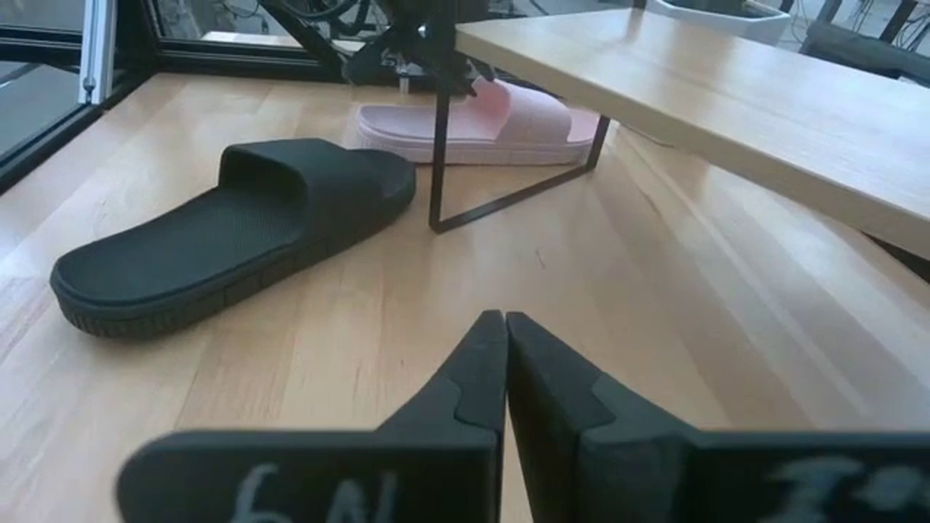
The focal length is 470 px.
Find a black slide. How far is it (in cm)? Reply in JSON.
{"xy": [308, 195], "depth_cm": 29.1}
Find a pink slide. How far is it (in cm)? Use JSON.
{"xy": [515, 128], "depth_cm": 42.9}
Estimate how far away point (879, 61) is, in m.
2.615
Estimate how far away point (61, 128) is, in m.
0.420
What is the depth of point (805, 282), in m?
0.361
